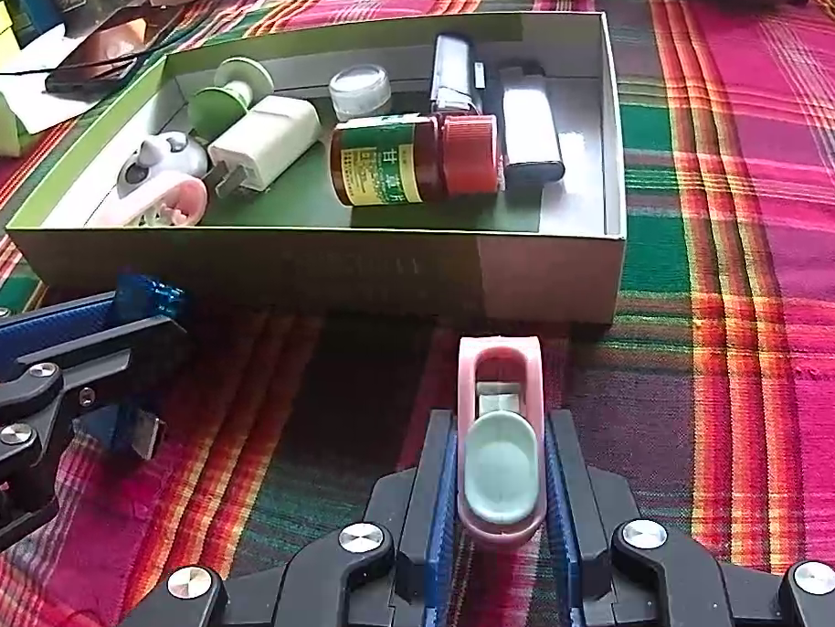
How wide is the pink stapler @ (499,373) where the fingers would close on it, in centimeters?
1.7 centimeters

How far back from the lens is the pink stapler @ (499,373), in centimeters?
12.2 centimeters

